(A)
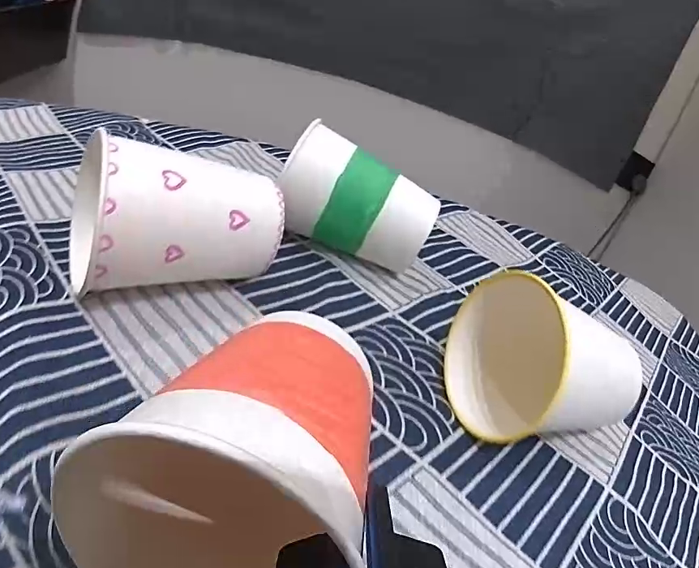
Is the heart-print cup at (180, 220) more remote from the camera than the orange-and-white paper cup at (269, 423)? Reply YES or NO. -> YES.
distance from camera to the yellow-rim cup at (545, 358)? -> Roughly 0.195 metres.
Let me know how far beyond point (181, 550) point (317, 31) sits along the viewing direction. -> Roughly 0.746 metres.
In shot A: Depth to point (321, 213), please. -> Roughly 0.283 metres.
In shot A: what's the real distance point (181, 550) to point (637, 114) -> Roughly 1.108 metres.
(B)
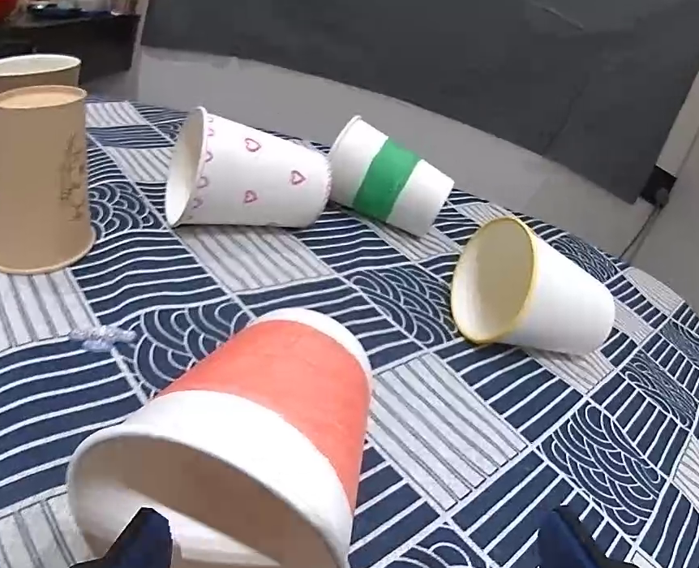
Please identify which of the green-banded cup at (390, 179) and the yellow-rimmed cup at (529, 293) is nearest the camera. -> The yellow-rimmed cup.
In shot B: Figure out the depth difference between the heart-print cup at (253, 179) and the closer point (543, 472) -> Roughly 0.071 metres.
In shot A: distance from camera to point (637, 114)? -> Roughly 0.890 metres.
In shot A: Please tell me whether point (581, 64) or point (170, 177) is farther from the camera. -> Point (581, 64).
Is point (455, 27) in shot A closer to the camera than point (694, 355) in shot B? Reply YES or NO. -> NO.
